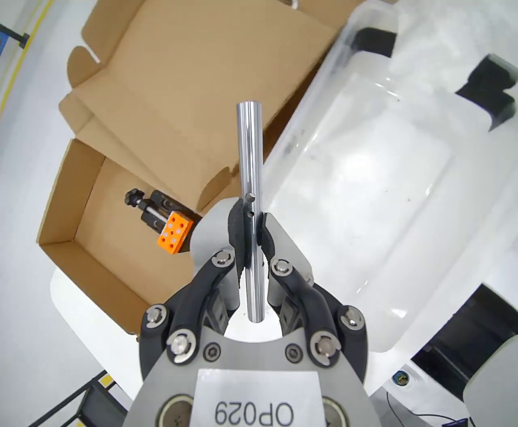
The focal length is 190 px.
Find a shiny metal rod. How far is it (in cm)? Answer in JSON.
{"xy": [251, 161], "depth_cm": 11.7}
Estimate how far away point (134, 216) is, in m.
0.345
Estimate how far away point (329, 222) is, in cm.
27.0
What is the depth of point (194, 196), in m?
0.241
